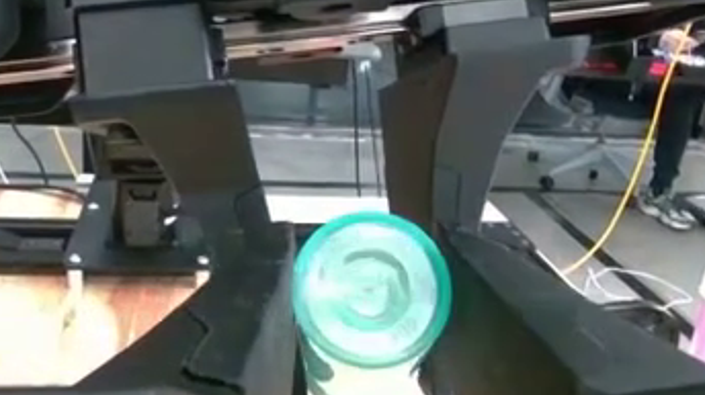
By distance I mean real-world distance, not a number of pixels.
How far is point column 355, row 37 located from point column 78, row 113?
about 6.1 centimetres

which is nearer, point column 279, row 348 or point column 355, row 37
point column 279, row 348

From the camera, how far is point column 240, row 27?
about 13.1 centimetres

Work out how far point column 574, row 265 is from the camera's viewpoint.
about 254.4 centimetres

